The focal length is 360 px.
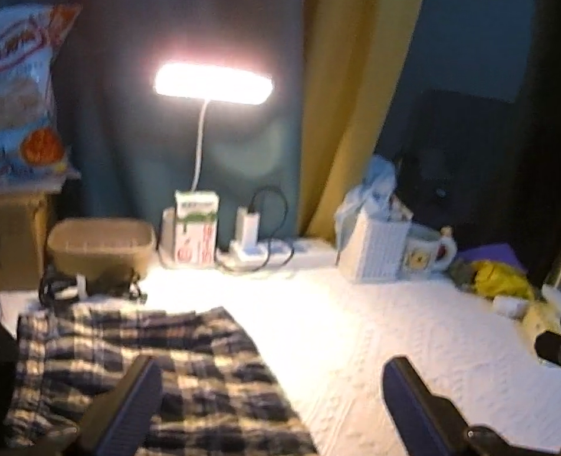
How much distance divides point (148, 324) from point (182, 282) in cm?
19.5

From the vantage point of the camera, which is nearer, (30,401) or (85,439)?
(85,439)

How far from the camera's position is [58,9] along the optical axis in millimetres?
428

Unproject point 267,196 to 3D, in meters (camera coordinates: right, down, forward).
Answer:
(-0.022, -0.054, 0.619)

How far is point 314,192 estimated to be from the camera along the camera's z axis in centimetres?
65.3

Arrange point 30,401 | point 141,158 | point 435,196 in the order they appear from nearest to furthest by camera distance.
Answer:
point 30,401 < point 141,158 < point 435,196

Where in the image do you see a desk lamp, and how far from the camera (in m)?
(213, 83), 0.436 m

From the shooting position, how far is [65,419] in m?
0.21

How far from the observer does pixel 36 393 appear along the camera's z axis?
0.22 meters

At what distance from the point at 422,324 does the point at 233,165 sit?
1.275ft

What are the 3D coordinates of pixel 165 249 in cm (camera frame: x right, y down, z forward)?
(-19.6, 3.5, 59.7)

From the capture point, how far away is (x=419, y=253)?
632 millimetres

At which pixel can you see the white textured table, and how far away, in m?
(358, 350), 0.441 m

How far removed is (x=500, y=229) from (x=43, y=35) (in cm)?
142.7

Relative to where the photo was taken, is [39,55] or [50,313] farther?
[39,55]

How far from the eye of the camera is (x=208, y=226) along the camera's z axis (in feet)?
1.83

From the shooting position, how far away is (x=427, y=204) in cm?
114.1

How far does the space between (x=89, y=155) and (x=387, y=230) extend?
20.42 inches

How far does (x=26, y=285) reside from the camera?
1.367ft
